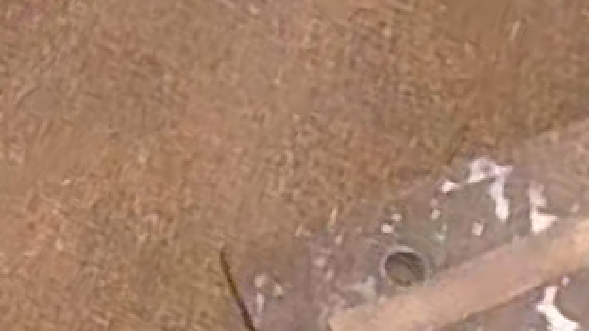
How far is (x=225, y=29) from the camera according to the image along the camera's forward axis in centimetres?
175.2

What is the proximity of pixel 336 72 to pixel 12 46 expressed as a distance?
487 mm

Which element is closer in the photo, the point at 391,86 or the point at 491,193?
the point at 491,193

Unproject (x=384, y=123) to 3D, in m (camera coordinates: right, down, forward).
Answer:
(0.128, -0.060, 1.680)

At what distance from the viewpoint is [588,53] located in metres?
1.781

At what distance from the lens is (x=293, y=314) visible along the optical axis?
27.52 inches

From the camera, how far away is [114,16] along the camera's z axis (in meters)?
1.736

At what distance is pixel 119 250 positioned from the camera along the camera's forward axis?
5.127ft

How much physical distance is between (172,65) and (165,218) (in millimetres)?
257

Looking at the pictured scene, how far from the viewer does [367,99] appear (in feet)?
5.583

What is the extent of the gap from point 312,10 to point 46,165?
0.480 m

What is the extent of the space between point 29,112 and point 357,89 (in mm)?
484

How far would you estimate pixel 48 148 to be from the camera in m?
1.617

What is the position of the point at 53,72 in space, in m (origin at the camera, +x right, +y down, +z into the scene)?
(-0.355, -0.137, 1.663)

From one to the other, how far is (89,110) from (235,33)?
259 mm

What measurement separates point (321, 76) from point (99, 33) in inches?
13.49

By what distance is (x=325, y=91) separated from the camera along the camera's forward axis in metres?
1.707

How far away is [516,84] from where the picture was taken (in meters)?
1.741

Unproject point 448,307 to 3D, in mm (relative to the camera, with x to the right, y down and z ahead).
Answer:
(92, 86, 711)

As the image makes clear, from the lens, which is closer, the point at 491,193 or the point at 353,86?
the point at 491,193
